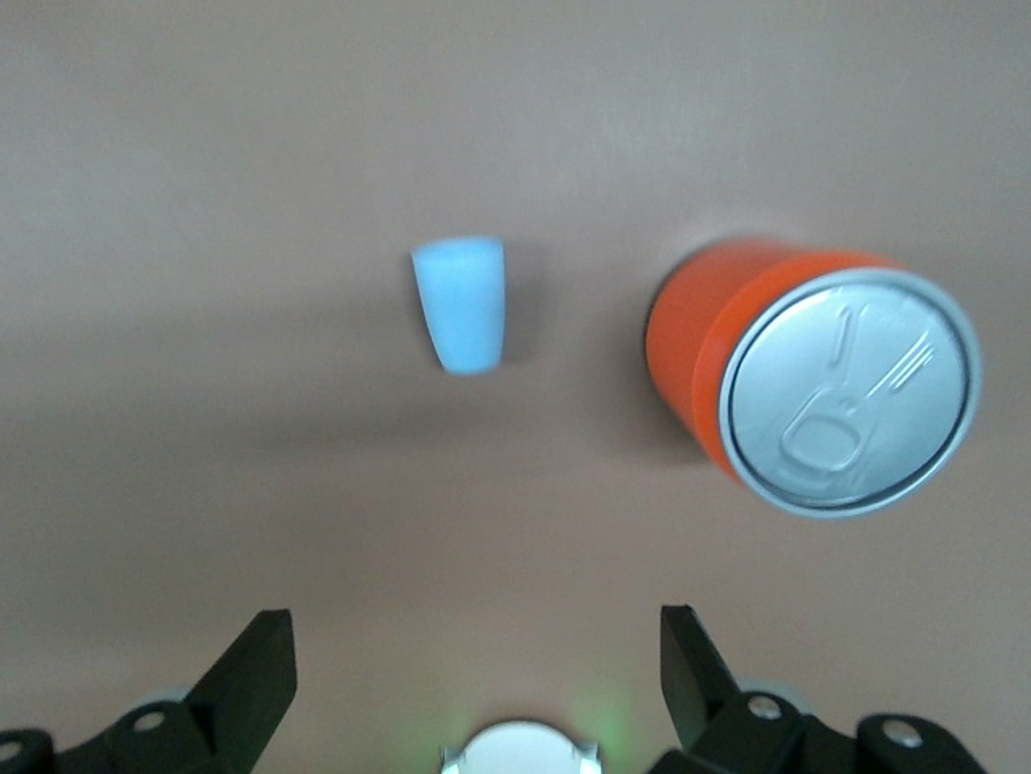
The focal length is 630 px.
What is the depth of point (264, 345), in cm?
59.8
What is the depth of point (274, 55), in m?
0.525
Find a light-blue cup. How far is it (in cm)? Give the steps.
Position in the image: (459, 273)
Opposite edges: (422, 307), (505, 304)
Span in pixels = sqrt((505 - 422)**2 + (307 - 304)**2) = 83 px
Physical span ~ 7.2 cm
Depth = focal length * physical span / span in pixels = 630 * 7.2 / 83 = 54.7 cm
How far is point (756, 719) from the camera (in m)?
0.101
